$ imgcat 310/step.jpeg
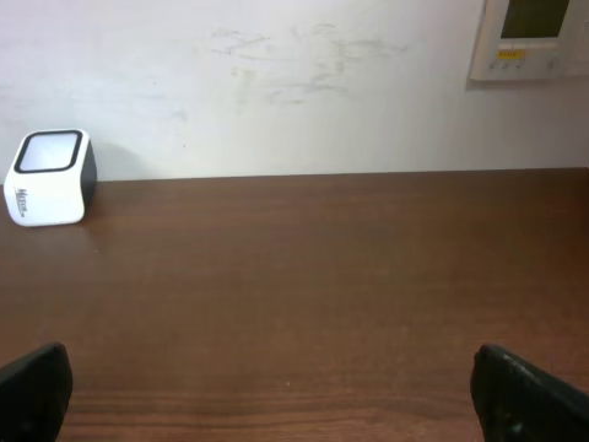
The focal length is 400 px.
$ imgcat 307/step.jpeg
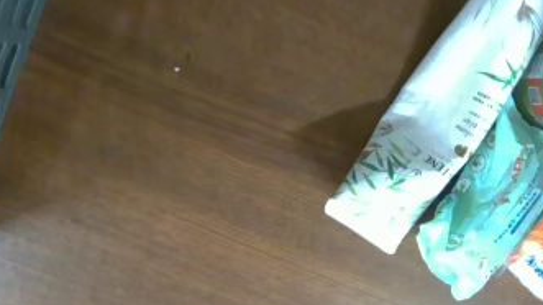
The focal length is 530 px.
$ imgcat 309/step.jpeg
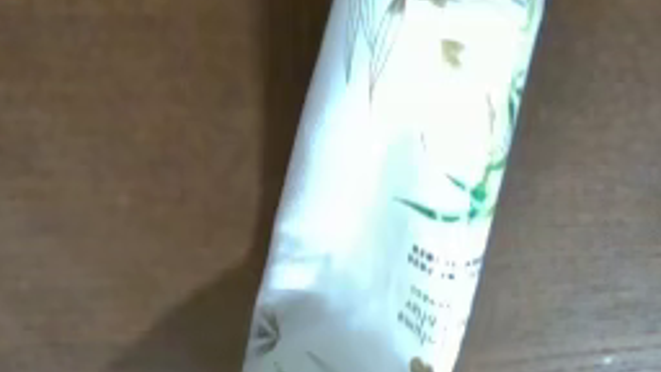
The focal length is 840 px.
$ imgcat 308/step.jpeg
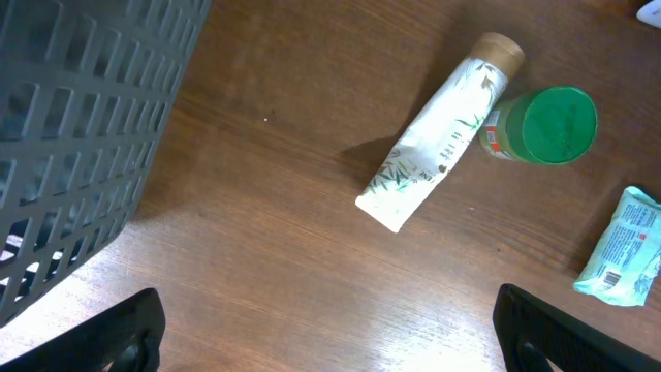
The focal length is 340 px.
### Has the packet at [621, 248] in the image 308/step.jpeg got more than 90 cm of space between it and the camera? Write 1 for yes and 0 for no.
0

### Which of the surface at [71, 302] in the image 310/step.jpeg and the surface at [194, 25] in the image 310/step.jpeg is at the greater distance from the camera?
the surface at [194, 25] in the image 310/step.jpeg

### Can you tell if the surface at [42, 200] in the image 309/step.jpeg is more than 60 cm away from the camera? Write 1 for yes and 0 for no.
0

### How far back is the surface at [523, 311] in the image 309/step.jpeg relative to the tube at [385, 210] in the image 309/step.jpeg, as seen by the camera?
approximately 5.4 cm

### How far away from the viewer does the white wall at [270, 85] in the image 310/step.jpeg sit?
approximately 56.4 cm

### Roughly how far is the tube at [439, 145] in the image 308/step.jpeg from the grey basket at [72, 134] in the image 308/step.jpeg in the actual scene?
approximately 29.0 cm

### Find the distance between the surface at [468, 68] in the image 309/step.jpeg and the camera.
approximately 18.6 cm

